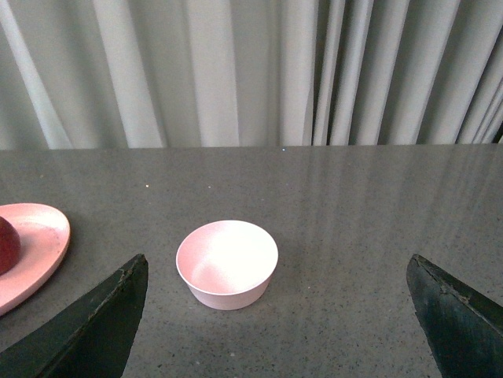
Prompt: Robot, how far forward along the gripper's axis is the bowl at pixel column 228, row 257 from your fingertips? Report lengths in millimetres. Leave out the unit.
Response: 254

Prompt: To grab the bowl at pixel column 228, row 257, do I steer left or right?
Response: left

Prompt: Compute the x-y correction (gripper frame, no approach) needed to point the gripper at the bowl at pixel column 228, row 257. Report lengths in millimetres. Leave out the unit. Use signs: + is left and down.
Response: 41, 225

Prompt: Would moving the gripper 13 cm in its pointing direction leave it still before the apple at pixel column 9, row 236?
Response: yes

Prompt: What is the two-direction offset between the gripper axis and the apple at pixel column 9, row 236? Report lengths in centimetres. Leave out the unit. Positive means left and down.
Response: 32.2, 18.0

